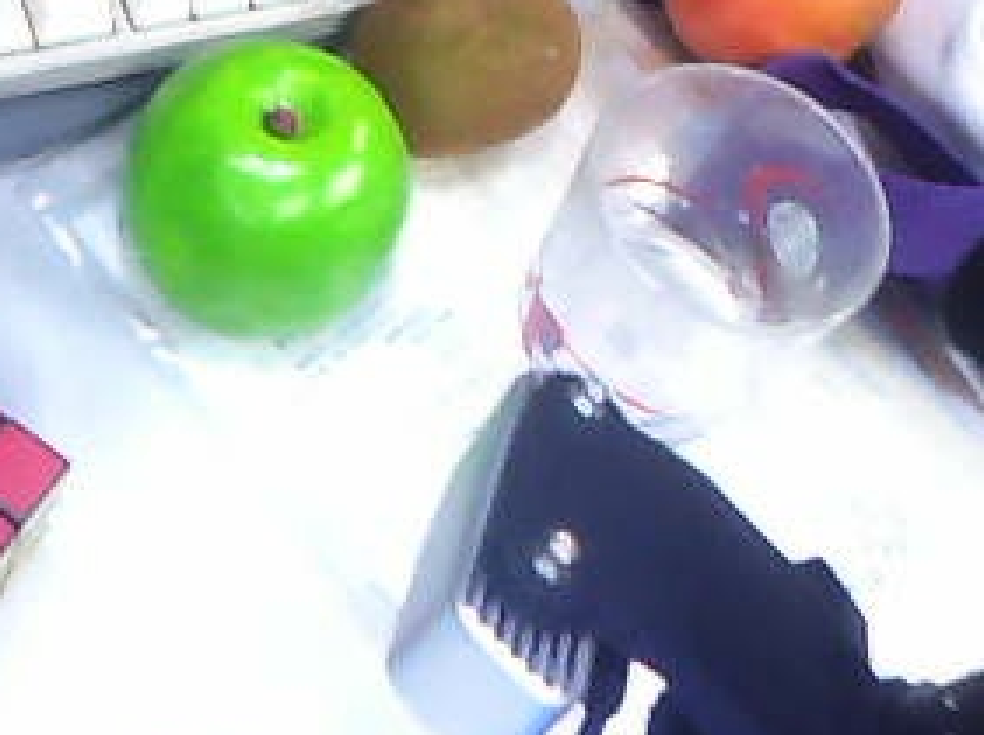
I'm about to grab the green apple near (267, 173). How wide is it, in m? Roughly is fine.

0.07 m

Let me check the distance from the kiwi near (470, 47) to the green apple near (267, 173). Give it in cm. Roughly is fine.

9 cm

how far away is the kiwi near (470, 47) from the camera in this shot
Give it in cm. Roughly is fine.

46 cm

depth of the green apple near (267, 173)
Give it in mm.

406 mm

